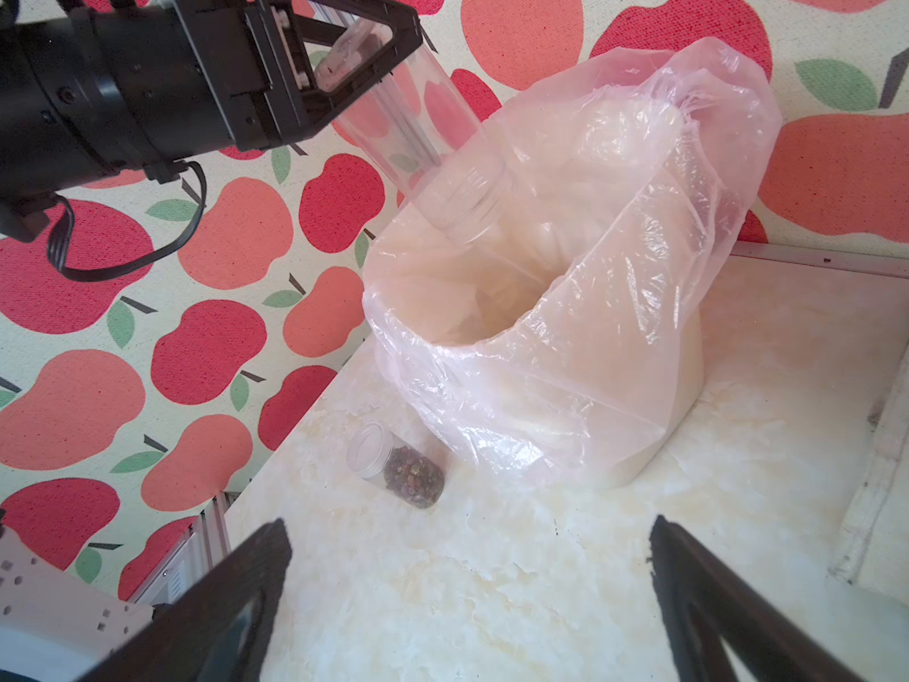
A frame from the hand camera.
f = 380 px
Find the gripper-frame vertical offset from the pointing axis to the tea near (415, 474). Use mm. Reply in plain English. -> The gripper's vertical error to the tea near (415, 474), expressed in its own frame, is 252 mm down.
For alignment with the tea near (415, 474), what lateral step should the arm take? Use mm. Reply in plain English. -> Measured left/right from the fingertips, the tea near (415, 474) sits 63 mm left.
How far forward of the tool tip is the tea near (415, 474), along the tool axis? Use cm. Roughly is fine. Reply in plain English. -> The approach depth from the fingertips to the tea near (415, 474) is about 26 cm.
